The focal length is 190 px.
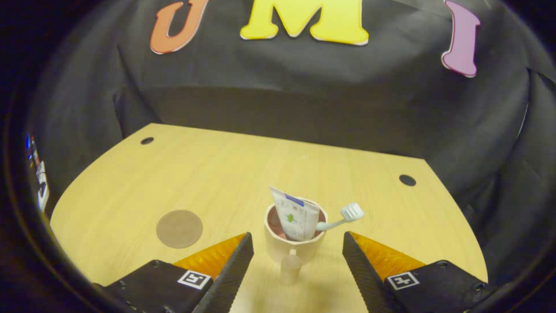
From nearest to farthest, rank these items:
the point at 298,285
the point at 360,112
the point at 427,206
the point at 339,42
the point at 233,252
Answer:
the point at 233,252 < the point at 298,285 < the point at 427,206 < the point at 339,42 < the point at 360,112

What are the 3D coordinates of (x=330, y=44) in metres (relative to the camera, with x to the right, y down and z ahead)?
(0.123, -0.329, 0.376)

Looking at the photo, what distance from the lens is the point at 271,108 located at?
527 mm

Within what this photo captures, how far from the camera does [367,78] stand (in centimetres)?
39.3

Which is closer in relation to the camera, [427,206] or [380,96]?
[427,206]

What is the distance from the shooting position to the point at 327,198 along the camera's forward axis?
357 millimetres

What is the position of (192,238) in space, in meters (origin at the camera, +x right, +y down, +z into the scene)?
(-0.151, 0.155, 0.260)

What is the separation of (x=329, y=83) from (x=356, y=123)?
0.506ft

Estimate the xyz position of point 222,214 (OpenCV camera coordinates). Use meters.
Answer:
(-0.105, 0.120, 0.313)

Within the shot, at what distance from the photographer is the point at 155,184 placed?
1.205ft

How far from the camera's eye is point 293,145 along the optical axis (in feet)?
1.831

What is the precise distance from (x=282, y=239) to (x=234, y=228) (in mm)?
137

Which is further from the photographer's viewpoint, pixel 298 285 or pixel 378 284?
pixel 298 285

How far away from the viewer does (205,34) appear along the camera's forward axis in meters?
0.434

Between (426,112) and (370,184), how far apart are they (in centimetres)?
29.8

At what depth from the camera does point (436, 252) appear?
0.653 feet

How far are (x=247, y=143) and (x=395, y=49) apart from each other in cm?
52.3

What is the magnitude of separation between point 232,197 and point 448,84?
643mm

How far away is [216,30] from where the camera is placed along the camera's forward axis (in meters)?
0.421

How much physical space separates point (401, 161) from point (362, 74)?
328 mm

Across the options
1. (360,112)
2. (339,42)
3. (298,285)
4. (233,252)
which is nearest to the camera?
(233,252)

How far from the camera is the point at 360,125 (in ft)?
1.597

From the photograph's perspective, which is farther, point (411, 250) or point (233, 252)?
point (411, 250)
